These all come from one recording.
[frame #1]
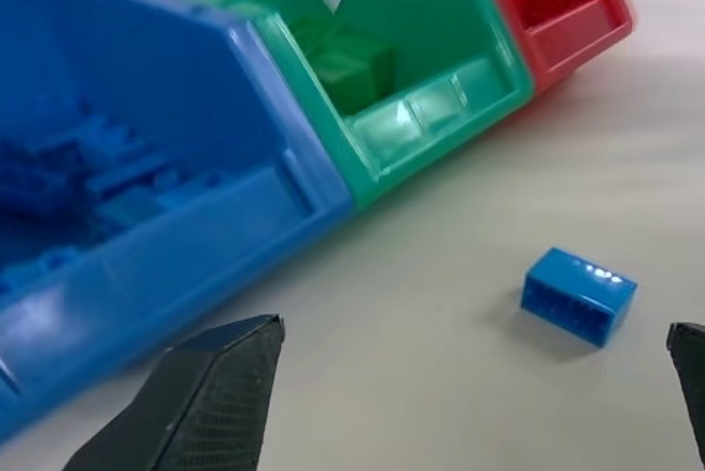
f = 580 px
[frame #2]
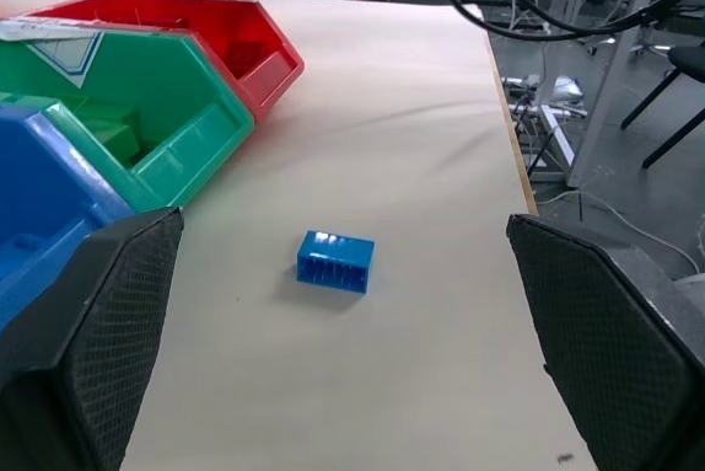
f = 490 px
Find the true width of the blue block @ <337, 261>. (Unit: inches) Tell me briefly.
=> 1.2 inches
